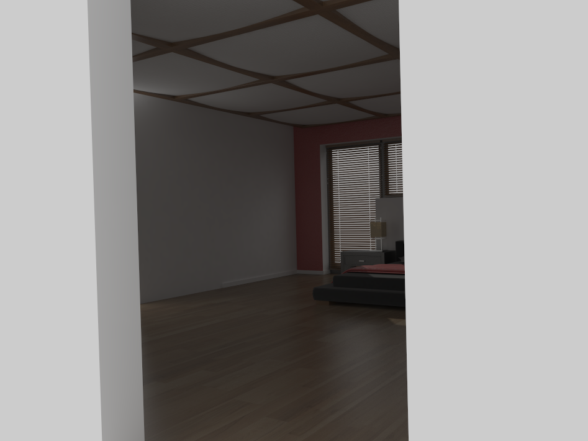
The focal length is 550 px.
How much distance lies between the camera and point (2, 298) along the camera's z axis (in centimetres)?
238

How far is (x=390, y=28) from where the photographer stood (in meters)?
4.06

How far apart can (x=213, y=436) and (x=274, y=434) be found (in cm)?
28

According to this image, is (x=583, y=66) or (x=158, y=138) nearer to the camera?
(x=583, y=66)

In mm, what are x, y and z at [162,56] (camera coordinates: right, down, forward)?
(-1120, -1404, 4712)

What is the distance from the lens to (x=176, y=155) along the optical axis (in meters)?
6.91

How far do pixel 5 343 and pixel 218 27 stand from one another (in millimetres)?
2571

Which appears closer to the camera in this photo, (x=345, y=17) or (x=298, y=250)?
(x=345, y=17)

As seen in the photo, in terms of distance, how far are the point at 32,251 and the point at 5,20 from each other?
0.98 meters

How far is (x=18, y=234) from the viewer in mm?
2298

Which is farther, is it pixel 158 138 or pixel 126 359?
pixel 158 138

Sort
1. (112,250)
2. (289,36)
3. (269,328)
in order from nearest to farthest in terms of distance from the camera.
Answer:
(112,250)
(289,36)
(269,328)

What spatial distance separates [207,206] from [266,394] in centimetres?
459

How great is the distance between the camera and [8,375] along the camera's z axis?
2.37 metres

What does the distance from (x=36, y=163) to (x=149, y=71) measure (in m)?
3.08

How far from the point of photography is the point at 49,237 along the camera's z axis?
218cm

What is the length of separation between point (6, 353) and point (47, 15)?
4.65 ft

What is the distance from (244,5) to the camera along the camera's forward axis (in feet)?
11.7

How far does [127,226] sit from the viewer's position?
214 centimetres

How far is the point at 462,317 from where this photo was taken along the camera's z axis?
129 centimetres

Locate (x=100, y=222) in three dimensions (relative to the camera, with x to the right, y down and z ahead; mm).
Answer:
(-717, 8, 2042)

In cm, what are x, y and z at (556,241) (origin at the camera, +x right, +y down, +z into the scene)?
(56, 4, 117)

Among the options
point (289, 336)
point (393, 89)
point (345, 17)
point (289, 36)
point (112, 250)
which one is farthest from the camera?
point (393, 89)
